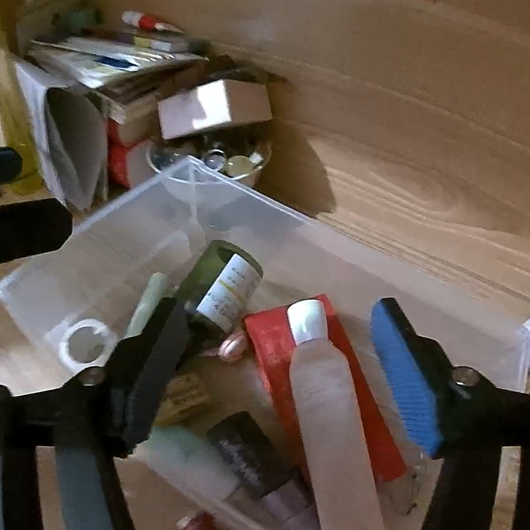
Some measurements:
1. Does the width of the white cap exceed 1 cm?
(1) No
(2) Yes
2
